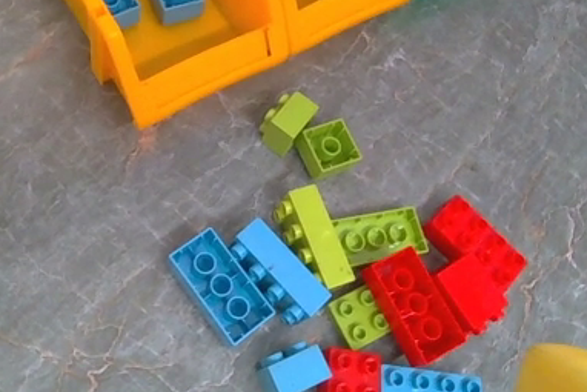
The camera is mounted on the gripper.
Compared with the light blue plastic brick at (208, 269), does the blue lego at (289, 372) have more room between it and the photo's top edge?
yes
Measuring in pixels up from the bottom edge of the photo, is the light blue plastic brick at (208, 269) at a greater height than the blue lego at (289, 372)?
yes
